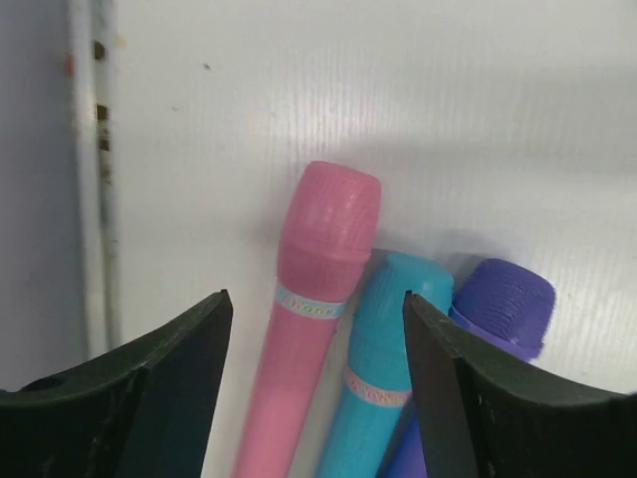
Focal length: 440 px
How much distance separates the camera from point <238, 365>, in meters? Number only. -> 0.258
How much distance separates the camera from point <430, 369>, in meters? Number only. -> 0.108
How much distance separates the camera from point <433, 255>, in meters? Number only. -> 0.237
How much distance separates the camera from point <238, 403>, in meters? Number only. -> 0.263
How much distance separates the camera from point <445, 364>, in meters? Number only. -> 0.091
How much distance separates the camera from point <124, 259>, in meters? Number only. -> 0.253
